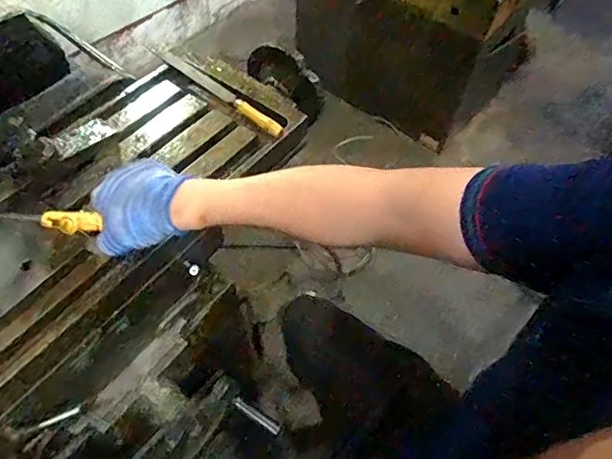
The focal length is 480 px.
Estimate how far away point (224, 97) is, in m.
0.68
